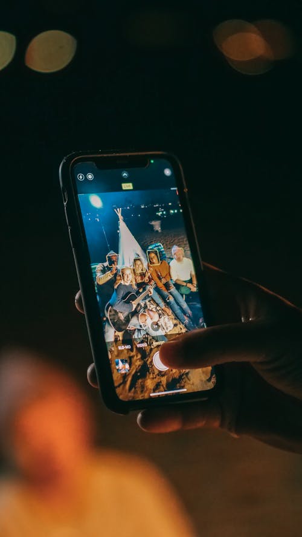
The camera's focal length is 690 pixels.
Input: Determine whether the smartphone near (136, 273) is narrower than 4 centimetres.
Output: no
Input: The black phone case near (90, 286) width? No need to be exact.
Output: About 7 centimetres.
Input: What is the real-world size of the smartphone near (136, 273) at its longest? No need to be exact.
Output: Estimated 15 centimetres.
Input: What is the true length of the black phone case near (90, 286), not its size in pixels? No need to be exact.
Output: Around 15 centimetres, longest side.
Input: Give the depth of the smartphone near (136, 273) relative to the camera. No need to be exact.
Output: 41 centimetres.
